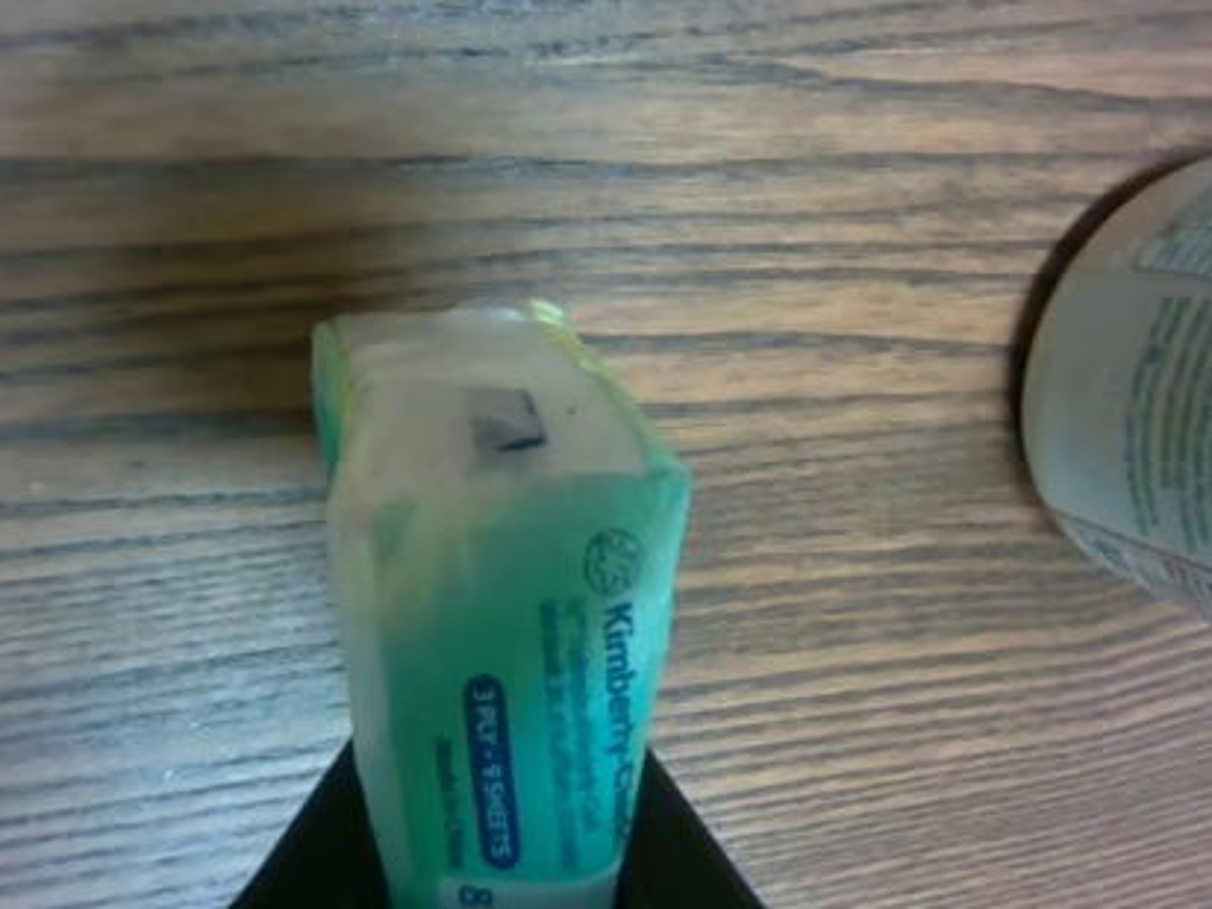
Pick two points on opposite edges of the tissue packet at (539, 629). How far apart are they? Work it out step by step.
True span ≈ 2.0 cm
Endpoints: (341, 646), (673, 619)
Span in pixels = √((673 - 341)² + (646 - 619)²) = 333 px
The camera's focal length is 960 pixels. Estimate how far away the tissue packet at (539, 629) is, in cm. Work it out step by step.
Depth = focal length × true span / span in pixels = 960 × 2.0 / 333 = 5.8 cm
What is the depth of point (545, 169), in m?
0.120
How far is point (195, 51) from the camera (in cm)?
10.7
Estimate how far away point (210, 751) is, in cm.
13.1
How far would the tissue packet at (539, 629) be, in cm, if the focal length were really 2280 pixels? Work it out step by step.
Depth = focal length × true span / span in pixels = 2280 × 2.0 / 333 = 13.7 cm
